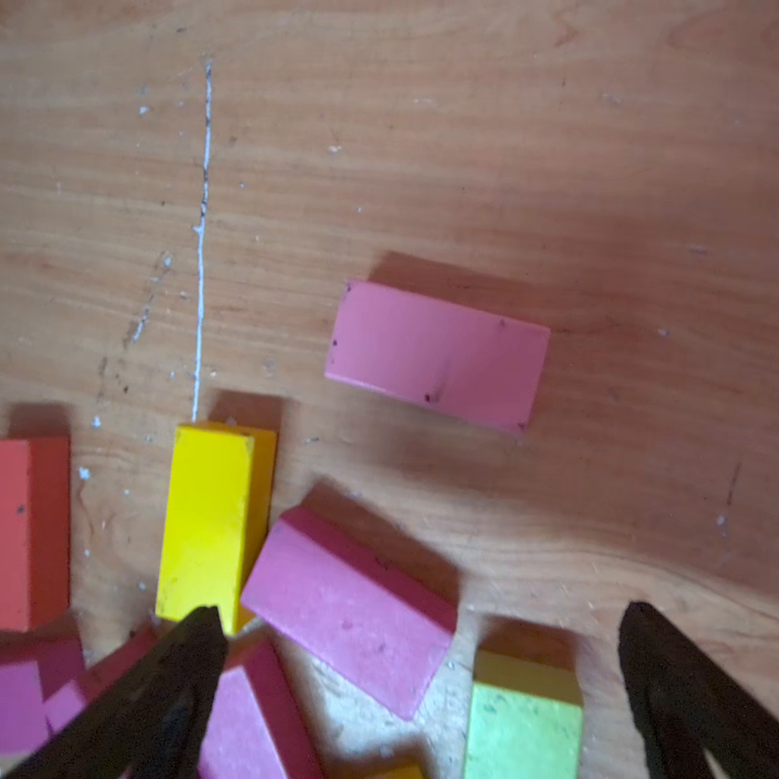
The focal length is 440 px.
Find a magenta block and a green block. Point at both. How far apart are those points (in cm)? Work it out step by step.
Magenta block: at (346, 607), depth ≈ 12.6 cm
Green block: at (522, 715), depth ≈ 11.8 cm
Gap across the image ≈ 5.4 cm
Depth gap = 12.6 - 11.8 = 0.8 cm
Straight-line distance = sqrt(gap across the image^2 + depth gap^2) = sqrt(5.4^2 + 0.8^2) = 5.5 cm
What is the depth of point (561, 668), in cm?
13.0
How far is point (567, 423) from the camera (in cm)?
13.3
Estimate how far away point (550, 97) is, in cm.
13.7
